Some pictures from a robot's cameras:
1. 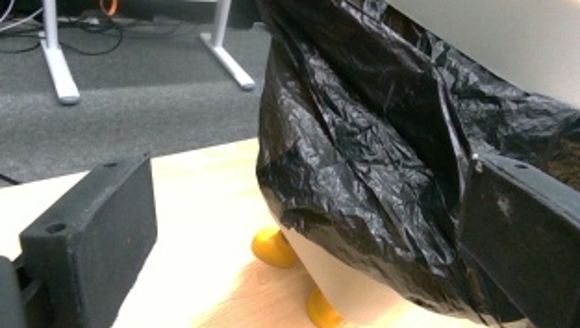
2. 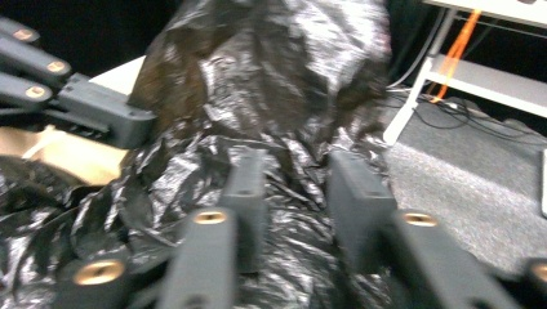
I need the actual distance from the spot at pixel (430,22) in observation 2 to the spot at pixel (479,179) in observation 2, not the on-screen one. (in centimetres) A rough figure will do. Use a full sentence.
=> The segment joining the spot at pixel (430,22) in observation 2 and the spot at pixel (479,179) in observation 2 has a length of 88 cm.
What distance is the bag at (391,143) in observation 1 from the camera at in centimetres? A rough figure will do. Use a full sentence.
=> The distance from the camera to the bag at (391,143) in observation 1 is 16 cm.
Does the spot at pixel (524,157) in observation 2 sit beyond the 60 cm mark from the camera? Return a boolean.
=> True
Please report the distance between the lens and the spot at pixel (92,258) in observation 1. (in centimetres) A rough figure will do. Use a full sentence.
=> The range from the camera to the spot at pixel (92,258) in observation 1 is 7 cm.
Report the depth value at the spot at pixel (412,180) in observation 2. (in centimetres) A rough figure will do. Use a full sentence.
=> Relative to the camera, the spot at pixel (412,180) in observation 2 sits at a depth of 133 cm.
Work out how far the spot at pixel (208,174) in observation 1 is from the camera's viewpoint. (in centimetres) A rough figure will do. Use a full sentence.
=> The range from the camera to the spot at pixel (208,174) in observation 1 is 45 cm.
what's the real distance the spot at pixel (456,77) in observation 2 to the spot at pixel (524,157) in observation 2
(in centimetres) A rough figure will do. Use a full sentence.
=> The straight-line distance between the spot at pixel (456,77) in observation 2 and the spot at pixel (524,157) in observation 2 is 56 cm.
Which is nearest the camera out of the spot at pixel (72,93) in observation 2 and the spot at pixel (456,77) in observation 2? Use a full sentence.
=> Between the spot at pixel (72,93) in observation 2 and the spot at pixel (456,77) in observation 2, the one that comes first in depth is the spot at pixel (72,93) in observation 2.
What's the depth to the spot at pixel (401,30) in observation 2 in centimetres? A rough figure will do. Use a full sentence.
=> The z-distance from the camera to the spot at pixel (401,30) in observation 2 is 170 cm.
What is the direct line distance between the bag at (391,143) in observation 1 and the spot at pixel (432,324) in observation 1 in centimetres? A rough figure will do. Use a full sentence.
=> Measured in 3D, the distance from the bag at (391,143) in observation 1 to the spot at pixel (432,324) in observation 1 is 30 cm.
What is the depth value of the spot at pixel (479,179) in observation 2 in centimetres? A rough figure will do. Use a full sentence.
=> The spot at pixel (479,179) in observation 2 sits 135 cm from the camera.
